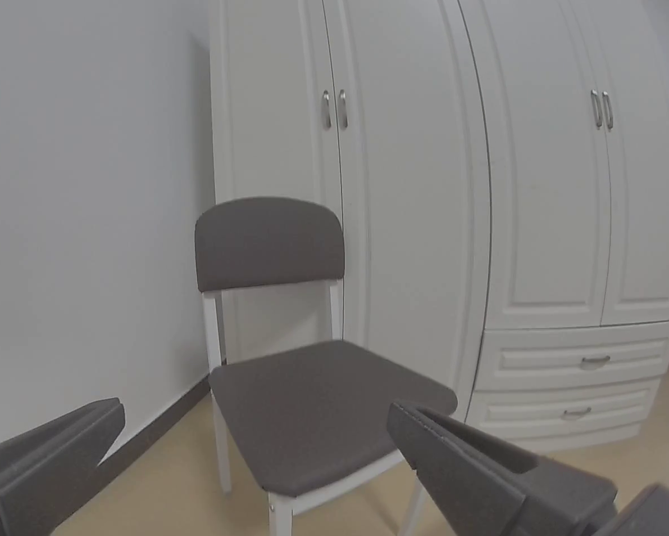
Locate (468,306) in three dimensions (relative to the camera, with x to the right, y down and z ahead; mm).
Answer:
(372, 105, 804)

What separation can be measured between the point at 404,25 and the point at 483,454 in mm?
973

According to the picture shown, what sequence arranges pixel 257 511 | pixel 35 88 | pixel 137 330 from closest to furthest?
pixel 35 88 < pixel 257 511 < pixel 137 330

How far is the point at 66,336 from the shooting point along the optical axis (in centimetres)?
50.7

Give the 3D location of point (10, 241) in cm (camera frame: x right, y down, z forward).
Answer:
(-66.4, -5.4, 36.3)

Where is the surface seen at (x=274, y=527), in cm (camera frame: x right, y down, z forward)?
(-6.0, 37.4, 33.1)

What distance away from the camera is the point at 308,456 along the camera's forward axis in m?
0.351

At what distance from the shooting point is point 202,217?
22.49 inches

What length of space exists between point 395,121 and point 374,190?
0.196 meters

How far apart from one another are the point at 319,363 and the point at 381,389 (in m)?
0.161

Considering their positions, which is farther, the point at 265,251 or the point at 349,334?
the point at 349,334

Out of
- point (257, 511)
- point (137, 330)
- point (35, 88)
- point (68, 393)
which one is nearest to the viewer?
point (35, 88)

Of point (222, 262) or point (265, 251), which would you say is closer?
point (222, 262)

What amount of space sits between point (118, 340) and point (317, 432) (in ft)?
2.190

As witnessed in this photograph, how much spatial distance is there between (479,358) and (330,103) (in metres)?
0.826

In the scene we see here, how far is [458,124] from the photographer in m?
0.729

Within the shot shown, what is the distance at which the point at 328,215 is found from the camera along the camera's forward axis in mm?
761

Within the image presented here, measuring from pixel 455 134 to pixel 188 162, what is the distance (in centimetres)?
95.6

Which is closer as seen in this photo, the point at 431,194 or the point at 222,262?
the point at 222,262

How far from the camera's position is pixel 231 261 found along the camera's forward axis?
0.597 m

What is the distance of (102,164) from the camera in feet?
2.007

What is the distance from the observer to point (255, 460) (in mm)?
335

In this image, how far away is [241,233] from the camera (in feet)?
2.009
